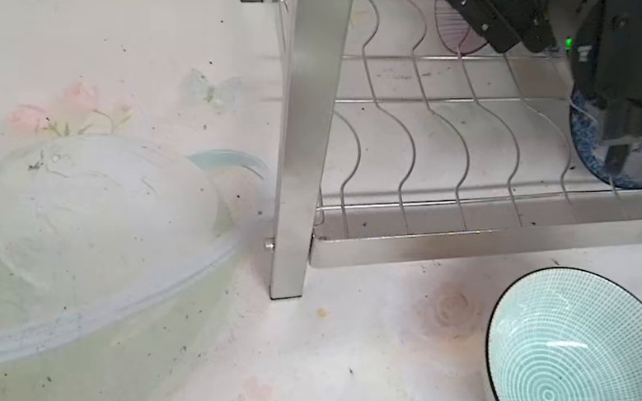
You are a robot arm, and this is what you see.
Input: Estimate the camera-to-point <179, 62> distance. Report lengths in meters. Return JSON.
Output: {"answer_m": 0.446}
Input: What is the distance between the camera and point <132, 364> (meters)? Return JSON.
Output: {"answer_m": 0.321}
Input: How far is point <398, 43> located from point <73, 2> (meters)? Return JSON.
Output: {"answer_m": 0.267}
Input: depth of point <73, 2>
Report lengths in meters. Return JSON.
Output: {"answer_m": 0.468}
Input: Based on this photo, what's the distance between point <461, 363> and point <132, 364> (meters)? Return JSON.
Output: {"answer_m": 0.198}
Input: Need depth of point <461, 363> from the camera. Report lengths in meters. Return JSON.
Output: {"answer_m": 0.343}
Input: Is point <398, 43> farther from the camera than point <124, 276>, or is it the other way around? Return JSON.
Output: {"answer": "point <398, 43>"}
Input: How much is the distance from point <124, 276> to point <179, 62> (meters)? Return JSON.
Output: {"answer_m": 0.175}
